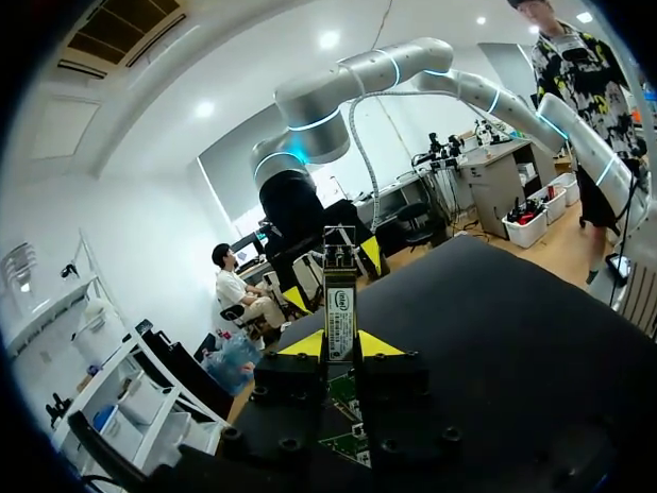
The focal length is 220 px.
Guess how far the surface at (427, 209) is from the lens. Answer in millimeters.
approx. 1944 millimeters
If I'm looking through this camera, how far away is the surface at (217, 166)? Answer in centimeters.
approx. 291 centimeters
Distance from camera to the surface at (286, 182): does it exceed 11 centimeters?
yes
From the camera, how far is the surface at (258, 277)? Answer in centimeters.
approx. 275 centimeters
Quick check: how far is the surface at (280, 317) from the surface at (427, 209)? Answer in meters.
approx. 1.74 meters
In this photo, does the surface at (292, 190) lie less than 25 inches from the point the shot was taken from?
yes
